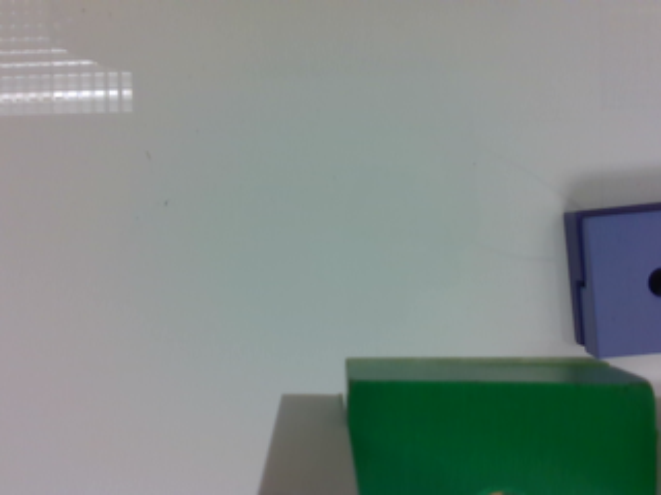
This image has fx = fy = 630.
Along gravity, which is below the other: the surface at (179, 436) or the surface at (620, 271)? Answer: surface at (179, 436)
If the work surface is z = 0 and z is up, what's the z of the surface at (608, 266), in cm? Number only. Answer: 2.6
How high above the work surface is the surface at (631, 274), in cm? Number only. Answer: 2.6
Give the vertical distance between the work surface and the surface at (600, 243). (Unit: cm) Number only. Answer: 2.6
